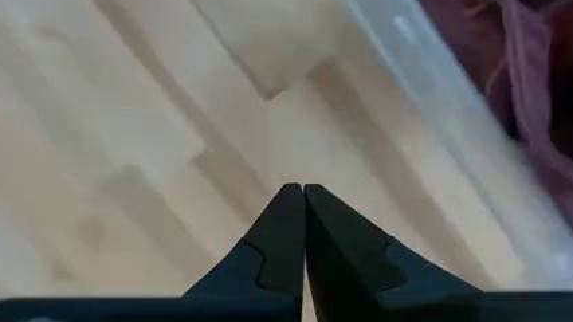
| the maroon hat at (568, 69) depth value | 21.2 cm |
| viewer distance to point (183, 51) | 23.6 cm |
| line length point (183, 51) to point (436, 277) | 20.4 cm |
| point (6, 79) depth estimate | 24.6 cm |
| point (501, 184) depth | 25.0 cm |
